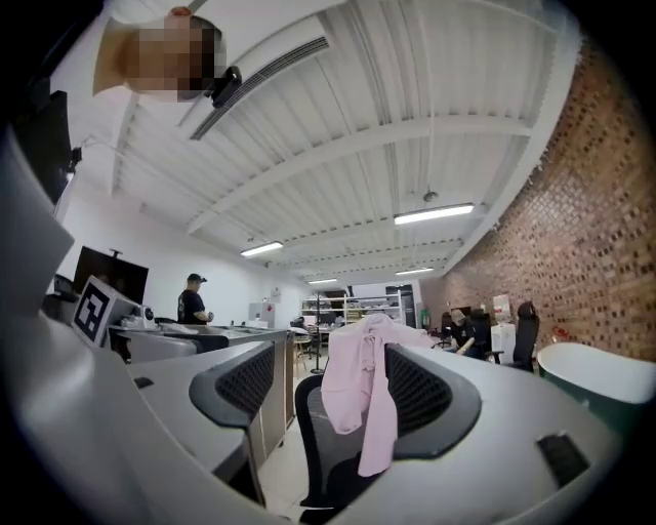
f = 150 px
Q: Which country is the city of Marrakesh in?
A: Morocco
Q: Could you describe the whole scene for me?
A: This is a wide fisheye view of a bright workspace with desks, mesh-backed chairs and a white ribbed ceiling with strip lights. A pink garment hangs over a chair in the foreground, and a few people are around the room. The right-hand wall is covered in small brown tiles or blocks, with a white-and-green tub-like object in front of it.
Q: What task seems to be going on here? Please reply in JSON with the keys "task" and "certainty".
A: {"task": "possibly handling or picking up a garment draped over an office chair", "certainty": "low"}
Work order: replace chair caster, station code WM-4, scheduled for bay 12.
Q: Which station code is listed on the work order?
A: WM-4
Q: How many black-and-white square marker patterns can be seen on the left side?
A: There is one black-and-white square marker.
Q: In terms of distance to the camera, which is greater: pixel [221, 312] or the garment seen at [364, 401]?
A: pixel [221, 312]
